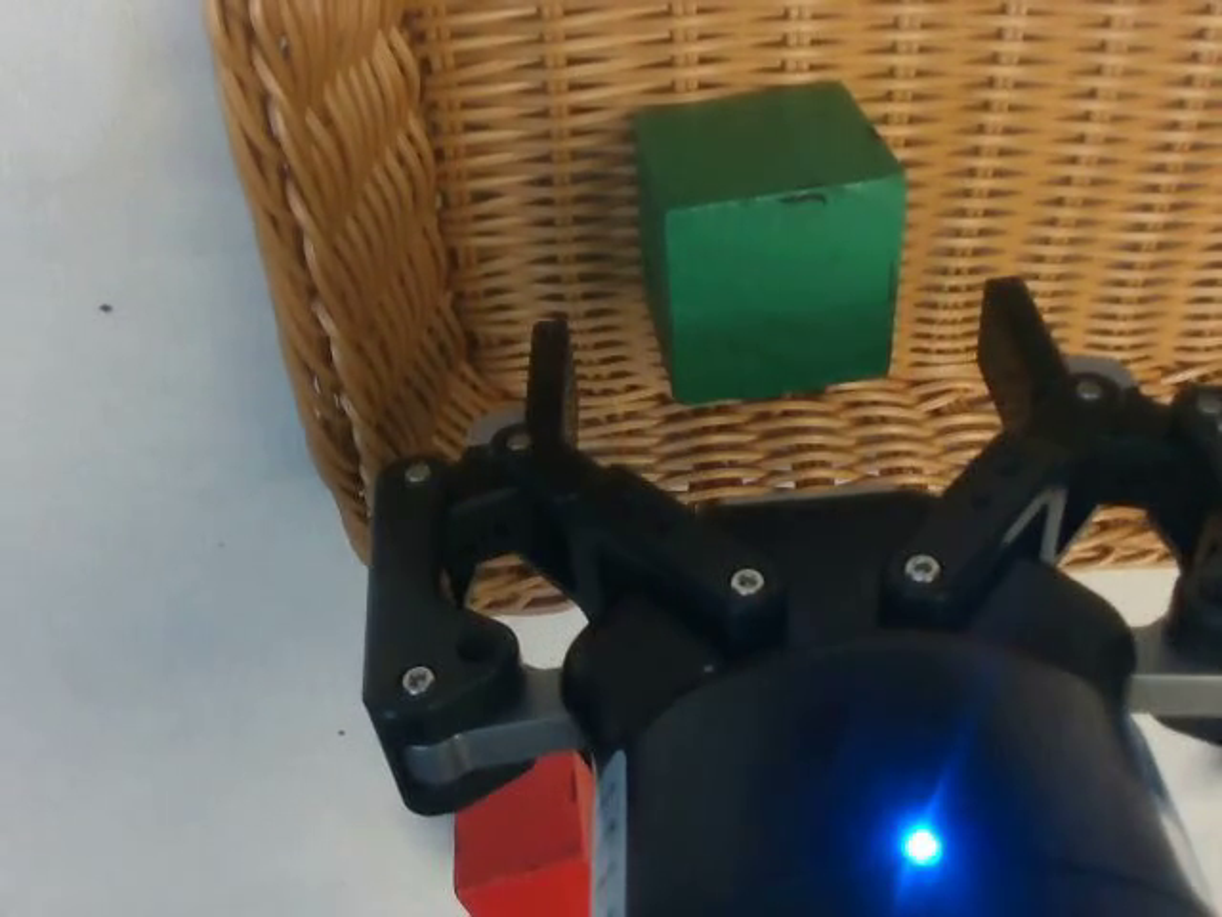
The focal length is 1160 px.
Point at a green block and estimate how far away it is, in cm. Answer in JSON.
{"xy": [768, 234], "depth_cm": 23.4}
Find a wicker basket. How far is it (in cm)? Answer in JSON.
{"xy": [365, 251], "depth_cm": 25.3}
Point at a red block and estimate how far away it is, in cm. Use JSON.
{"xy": [520, 856], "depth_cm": 41.5}
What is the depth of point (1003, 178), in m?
0.294
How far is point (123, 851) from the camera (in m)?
0.458
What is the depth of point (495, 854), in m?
0.418
